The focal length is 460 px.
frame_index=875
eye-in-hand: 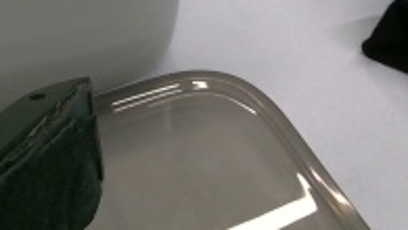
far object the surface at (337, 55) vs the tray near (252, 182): the surface at (337, 55)
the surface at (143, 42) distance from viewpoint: 17.2 centimetres
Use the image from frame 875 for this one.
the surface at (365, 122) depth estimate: 18.9 centimetres
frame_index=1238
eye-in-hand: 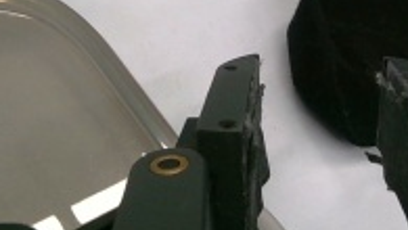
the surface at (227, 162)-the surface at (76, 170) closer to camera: the surface at (227, 162)
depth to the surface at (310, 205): 13.5 centimetres
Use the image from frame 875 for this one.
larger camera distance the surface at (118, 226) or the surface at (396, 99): the surface at (396, 99)
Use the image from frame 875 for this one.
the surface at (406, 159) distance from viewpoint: 17.9 centimetres
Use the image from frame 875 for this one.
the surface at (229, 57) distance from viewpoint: 20.5 centimetres
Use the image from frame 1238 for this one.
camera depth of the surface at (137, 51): 15.0 centimetres
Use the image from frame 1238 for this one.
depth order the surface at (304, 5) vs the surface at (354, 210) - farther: the surface at (304, 5)
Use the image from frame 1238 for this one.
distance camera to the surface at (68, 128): 13.0 centimetres
